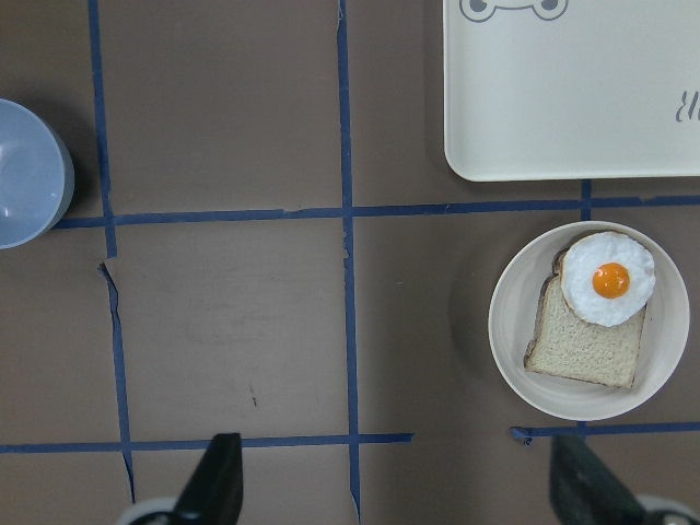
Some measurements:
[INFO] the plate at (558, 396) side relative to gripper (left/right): right
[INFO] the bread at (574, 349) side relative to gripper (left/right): right
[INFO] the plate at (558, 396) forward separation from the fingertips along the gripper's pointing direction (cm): 35.2
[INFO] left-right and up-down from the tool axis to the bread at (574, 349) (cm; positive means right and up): [21.1, -6.5]
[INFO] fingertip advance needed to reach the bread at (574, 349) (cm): 34.4
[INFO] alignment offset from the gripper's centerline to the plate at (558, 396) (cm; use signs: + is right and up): [20.0, -11.7]
